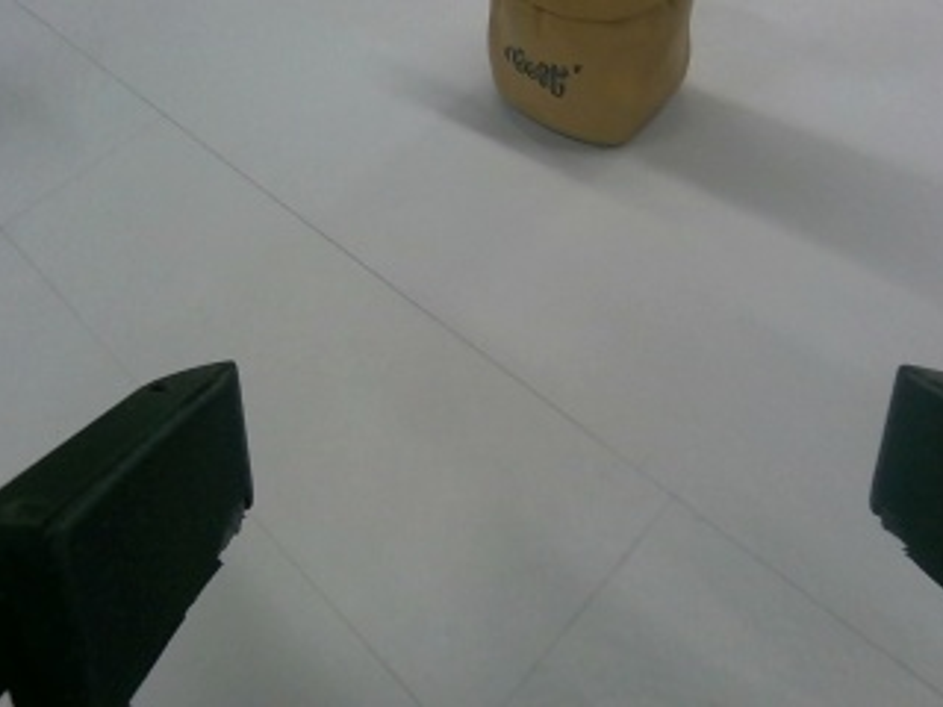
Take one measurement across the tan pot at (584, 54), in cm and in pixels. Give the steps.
Actual size ≈ 7.9 cm
Opposite edges: (493, 72), (685, 72)
Size in the image = 685 − 493 = 192 px
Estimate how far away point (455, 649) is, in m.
0.180
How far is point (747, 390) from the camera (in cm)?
20.8
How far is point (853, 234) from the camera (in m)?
0.234
